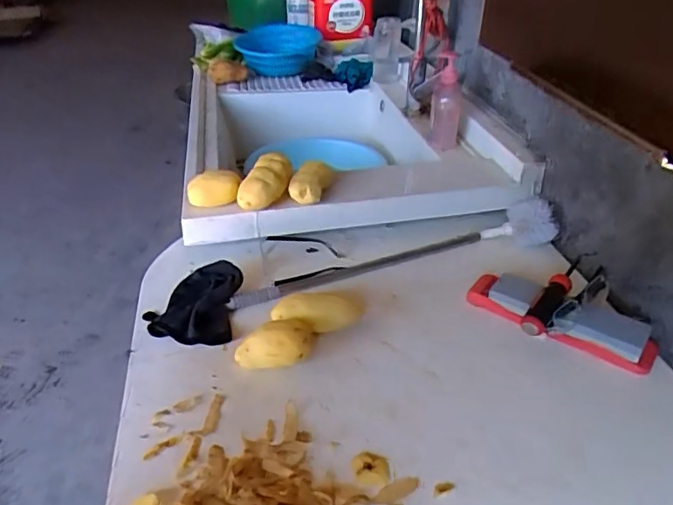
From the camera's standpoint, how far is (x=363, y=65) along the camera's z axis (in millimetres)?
1423

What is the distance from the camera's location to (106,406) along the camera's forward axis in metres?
1.648

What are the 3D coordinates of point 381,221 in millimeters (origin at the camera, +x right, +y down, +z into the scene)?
(78, -54, 936)

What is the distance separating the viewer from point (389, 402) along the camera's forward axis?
0.652m

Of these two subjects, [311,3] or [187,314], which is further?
[311,3]

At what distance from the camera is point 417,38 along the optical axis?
126.9cm

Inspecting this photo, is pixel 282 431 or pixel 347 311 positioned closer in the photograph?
pixel 282 431

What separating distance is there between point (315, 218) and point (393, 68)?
2.690ft

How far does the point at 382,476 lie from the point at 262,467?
0.130 m

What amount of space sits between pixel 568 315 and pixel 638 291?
0.104 meters

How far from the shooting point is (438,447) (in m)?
0.606

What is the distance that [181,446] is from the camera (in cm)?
60.4

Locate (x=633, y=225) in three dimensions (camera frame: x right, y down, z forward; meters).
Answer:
(0.413, -0.037, 0.768)

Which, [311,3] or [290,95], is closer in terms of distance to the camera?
[290,95]

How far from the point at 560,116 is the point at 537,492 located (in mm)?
598

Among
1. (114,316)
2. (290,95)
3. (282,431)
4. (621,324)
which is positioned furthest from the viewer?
(114,316)

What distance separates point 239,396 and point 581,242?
1.874 feet

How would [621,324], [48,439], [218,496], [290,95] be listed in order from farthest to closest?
[48,439]
[290,95]
[621,324]
[218,496]

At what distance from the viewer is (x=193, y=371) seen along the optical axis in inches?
27.71

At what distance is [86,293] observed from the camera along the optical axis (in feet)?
6.840

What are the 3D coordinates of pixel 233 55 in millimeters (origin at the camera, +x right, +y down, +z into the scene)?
(-285, -544, 1466)

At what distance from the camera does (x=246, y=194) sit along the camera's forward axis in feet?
2.770

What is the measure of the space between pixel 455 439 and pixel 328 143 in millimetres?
932
